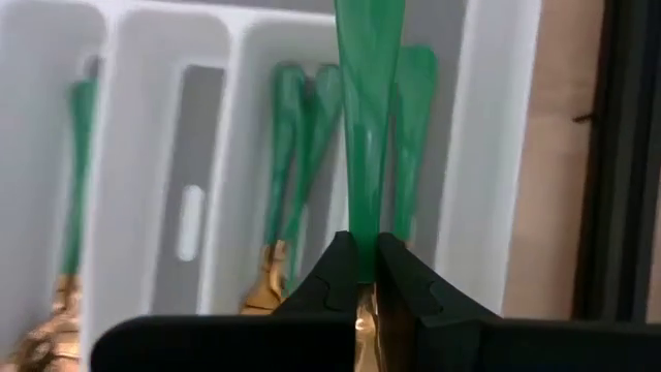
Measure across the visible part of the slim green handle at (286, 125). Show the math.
Real size: about 7.5 cm
Endpoints: (282, 212), (289, 65)
Apparent size = sqrt((289 - 282)^2 + (212 - 65)^2) = 147 px
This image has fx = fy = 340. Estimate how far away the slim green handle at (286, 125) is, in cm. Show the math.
Depth = focal length * real size / apparent size = 340 * 7.5 / 147 = 17.3 cm
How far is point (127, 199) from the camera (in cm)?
17.6
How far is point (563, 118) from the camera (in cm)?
17.1
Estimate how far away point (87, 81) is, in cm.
18.9
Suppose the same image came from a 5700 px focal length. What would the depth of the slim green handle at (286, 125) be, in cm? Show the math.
Depth = focal length * real size / apparent size = 5700 * 7.5 / 147 = 290.8 cm
